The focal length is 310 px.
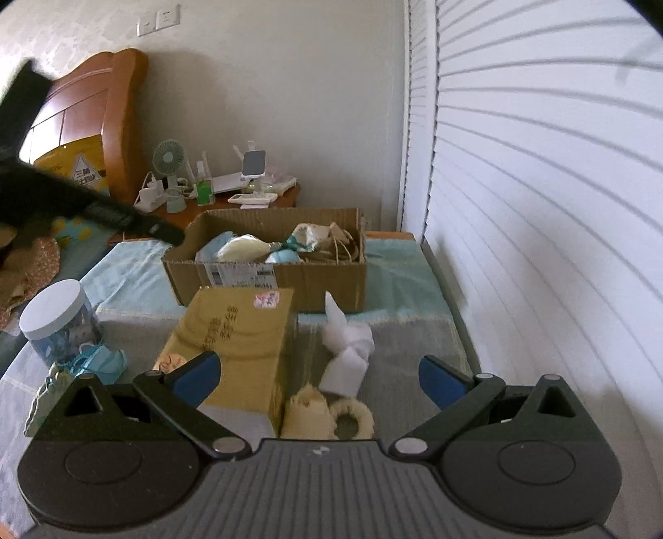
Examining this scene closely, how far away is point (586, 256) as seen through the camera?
0.127 meters

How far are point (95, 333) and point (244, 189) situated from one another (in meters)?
0.667

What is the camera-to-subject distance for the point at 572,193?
13.5 centimetres

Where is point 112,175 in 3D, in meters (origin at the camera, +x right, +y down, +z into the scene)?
(-0.652, -0.342, 0.769)

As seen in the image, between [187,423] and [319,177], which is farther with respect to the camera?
[319,177]

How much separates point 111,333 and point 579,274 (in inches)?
17.70

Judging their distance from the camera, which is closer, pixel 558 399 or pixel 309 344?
pixel 558 399

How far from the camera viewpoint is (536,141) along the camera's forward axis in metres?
0.166

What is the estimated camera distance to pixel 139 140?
81.9 cm

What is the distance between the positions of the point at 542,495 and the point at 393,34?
3.361 ft

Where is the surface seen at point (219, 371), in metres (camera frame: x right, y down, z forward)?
(-0.044, 0.038, 0.127)

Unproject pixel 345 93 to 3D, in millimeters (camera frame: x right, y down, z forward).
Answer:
(77, -582, 817)

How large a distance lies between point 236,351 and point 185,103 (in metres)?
0.994

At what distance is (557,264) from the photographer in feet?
0.512

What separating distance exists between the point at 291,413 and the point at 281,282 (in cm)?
14.6

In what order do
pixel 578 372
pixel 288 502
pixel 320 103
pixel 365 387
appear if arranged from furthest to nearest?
pixel 320 103, pixel 365 387, pixel 578 372, pixel 288 502

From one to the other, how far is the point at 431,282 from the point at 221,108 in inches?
34.63

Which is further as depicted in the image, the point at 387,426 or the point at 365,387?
the point at 365,387

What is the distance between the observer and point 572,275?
0.461ft

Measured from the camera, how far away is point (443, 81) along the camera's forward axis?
1.149 feet

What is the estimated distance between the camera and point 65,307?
0.244m

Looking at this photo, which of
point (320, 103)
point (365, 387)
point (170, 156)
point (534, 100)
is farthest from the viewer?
point (320, 103)

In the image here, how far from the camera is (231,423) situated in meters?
0.181
